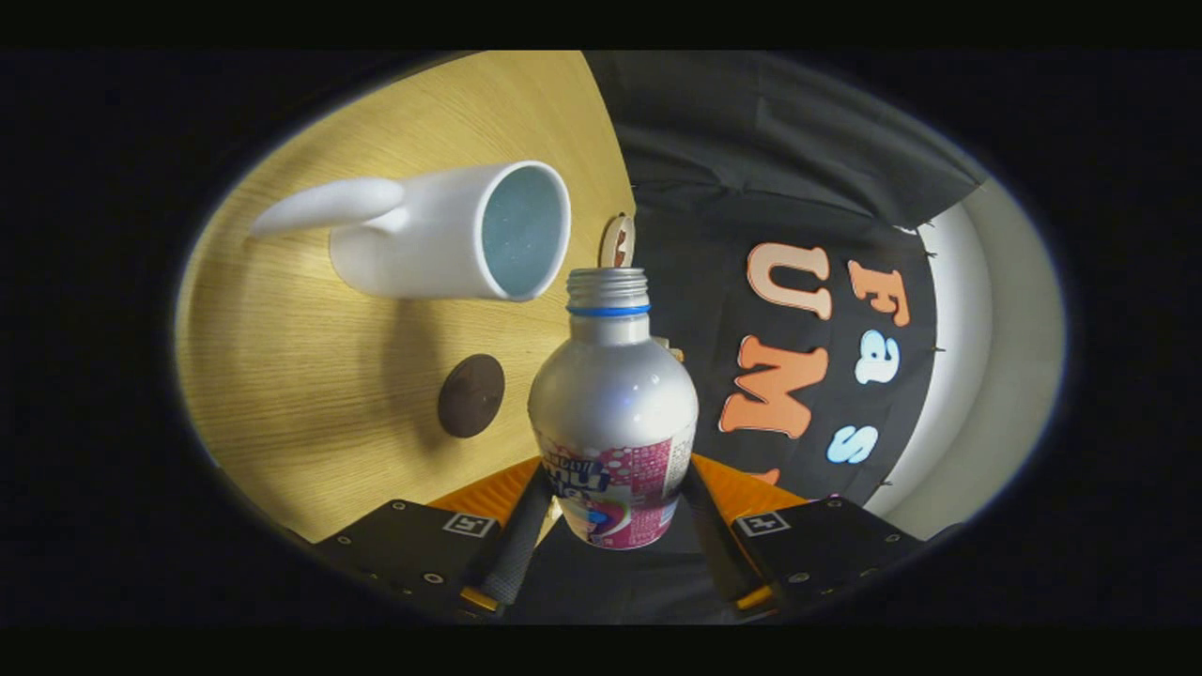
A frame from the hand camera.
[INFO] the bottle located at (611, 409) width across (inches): 2.5
